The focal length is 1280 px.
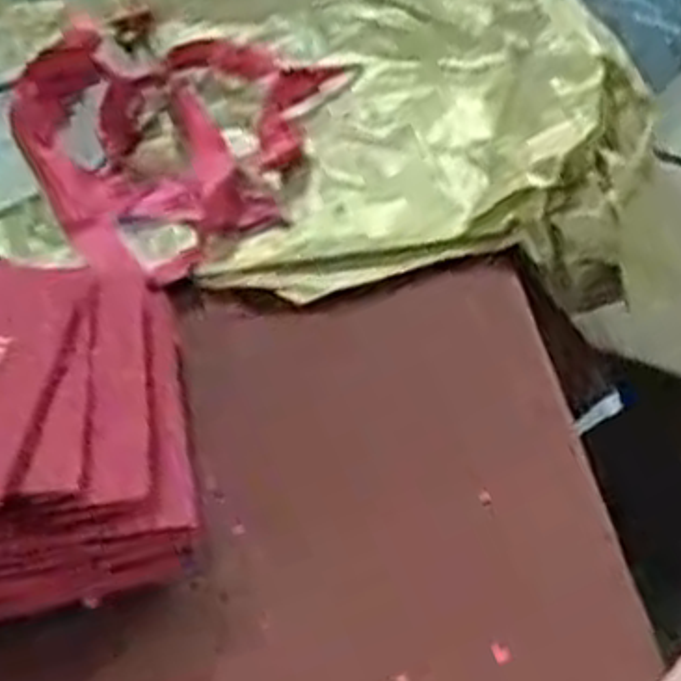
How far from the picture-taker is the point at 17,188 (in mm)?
671

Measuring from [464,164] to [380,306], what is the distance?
10.6 cm

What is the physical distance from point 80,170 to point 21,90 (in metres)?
0.060

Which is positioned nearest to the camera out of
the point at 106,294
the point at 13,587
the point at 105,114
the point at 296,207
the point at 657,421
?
the point at 13,587

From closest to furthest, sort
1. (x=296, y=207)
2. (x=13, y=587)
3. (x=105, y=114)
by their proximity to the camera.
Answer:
(x=13, y=587) < (x=296, y=207) < (x=105, y=114)

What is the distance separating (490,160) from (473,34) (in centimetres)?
10.4

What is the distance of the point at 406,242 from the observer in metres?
0.600

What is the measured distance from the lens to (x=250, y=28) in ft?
2.468

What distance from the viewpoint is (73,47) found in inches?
28.80

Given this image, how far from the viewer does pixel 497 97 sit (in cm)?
66.9

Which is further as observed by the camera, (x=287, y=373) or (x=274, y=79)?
(x=274, y=79)

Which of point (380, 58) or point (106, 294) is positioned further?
point (380, 58)

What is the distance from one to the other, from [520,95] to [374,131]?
7.7cm

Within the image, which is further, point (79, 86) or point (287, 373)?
point (79, 86)

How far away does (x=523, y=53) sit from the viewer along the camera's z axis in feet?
2.229

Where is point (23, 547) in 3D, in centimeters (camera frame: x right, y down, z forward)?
(-11.1, 7.3, 45.8)

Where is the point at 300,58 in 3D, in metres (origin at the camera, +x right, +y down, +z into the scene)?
(-0.021, -0.153, 0.724)

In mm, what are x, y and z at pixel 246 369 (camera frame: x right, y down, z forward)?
(-39, 13, 552)

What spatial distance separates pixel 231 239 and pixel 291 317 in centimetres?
6.3

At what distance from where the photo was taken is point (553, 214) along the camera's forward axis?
0.603m

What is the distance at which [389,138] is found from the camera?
0.672 meters

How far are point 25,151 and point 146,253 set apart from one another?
108 mm

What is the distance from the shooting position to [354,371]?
0.562 m
